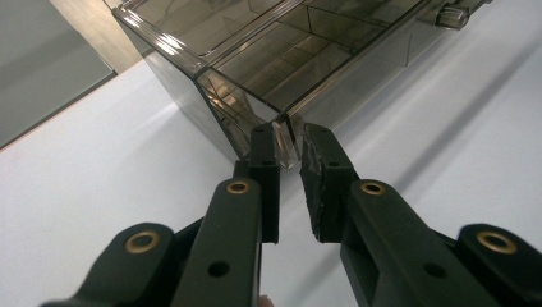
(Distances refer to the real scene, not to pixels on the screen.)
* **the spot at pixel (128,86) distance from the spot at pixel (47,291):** 8.6 inches.
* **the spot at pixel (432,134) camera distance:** 7.6 inches.
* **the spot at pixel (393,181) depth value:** 7.2 inches.
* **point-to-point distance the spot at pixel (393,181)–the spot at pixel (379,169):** 0.5 inches.
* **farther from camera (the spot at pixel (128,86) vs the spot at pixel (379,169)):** The spot at pixel (128,86).
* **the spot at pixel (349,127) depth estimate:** 8.5 inches.
